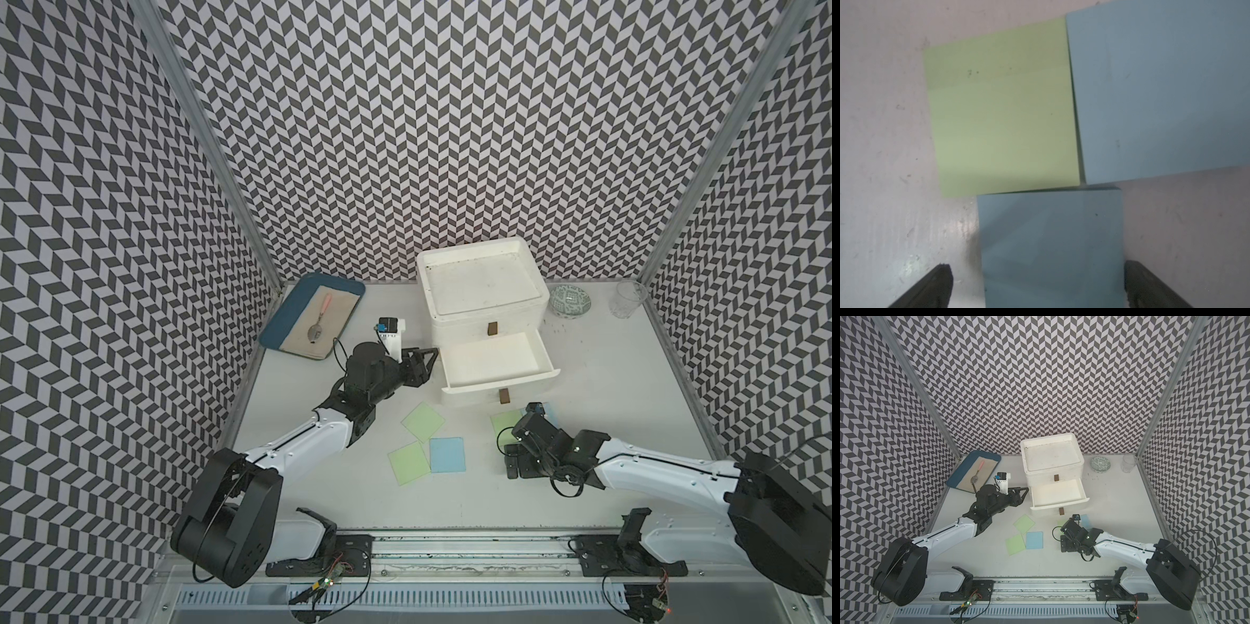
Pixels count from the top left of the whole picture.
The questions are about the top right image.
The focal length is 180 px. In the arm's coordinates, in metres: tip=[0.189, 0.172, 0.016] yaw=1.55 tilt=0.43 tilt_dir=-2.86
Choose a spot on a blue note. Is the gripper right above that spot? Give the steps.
Blue note: pixel (1052, 235)
Going straight down, the gripper lands at: (1030, 268)
Offset right in the picture ≈ 0.012 m
Offset up in the picture ≈ 0.017 m
Picture right, in the arm's axes = (cos(yaw), sin(yaw)) = (cos(1.55), sin(1.55)) = (0.021, 1.000)
Picture up, in the arm's axes = (-sin(yaw), cos(yaw)) = (-1.000, 0.021)
Move = offset right × picture right + offset up × picture up = 0.012 × (0.021, 1.000) + 0.017 × (-1.000, 0.021) = (-0.017, 0.012) m
Goal = tip + move = (0.189, 0.172) + (-0.017, 0.012) = (0.172, 0.184) m
Length of the move = √((-0.017)² + 0.012²) = 0.021 m
Lined up (within 0.02 m)? 0.021 ≥ 0.02, so no
